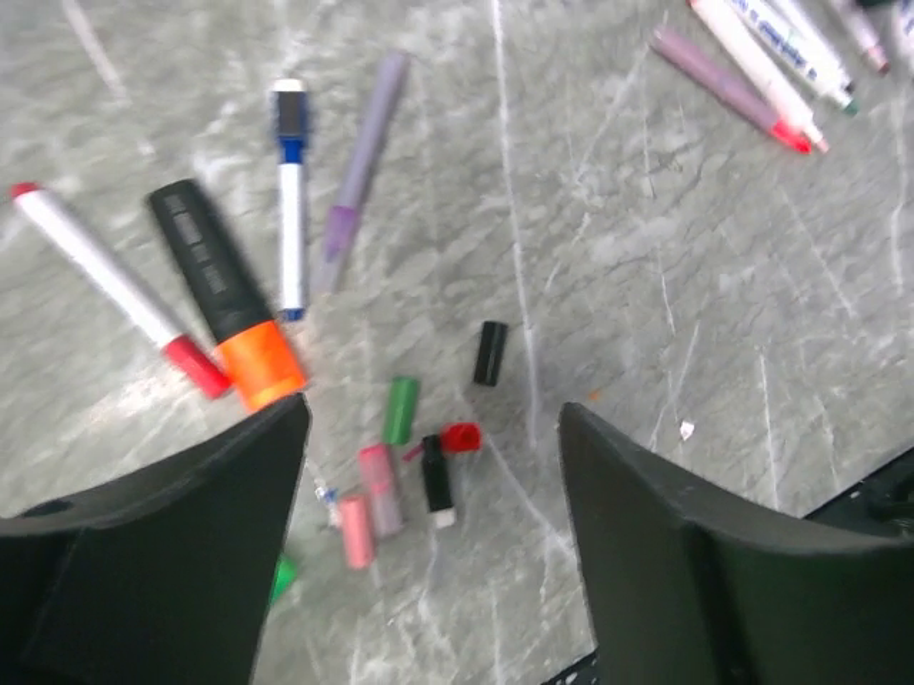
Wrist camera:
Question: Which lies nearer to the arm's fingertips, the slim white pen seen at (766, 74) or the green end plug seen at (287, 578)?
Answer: Go with the green end plug.

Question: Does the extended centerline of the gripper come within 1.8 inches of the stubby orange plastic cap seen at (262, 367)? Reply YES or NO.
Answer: NO

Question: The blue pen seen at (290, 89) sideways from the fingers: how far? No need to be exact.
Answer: For the blue pen seen at (290, 89): 3 inches to the left.

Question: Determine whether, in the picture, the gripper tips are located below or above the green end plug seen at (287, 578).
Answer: In the picture, the gripper tips are above the green end plug seen at (287, 578).

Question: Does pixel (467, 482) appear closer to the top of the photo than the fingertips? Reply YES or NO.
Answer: NO.

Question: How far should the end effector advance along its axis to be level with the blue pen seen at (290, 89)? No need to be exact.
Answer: Roughly 7 inches ahead of the tips.

